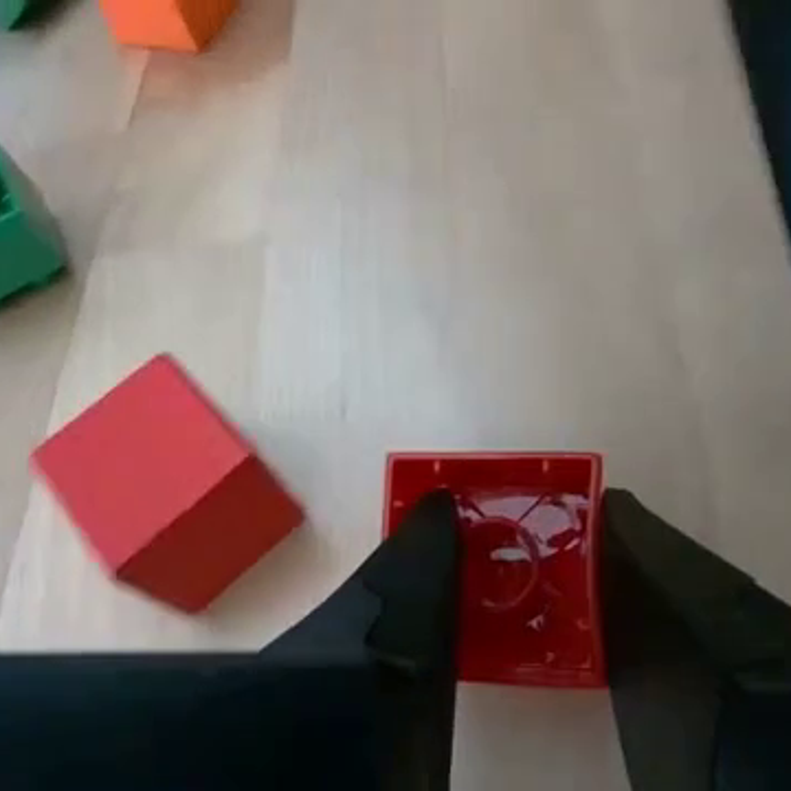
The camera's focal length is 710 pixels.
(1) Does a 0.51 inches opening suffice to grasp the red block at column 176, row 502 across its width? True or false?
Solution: false
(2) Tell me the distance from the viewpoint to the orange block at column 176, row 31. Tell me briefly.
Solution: It's 8.5 inches away.
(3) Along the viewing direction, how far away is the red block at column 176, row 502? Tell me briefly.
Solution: The depth is 4.5 inches.
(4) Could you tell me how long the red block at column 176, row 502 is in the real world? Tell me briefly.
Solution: Approximately 1.6 inches.
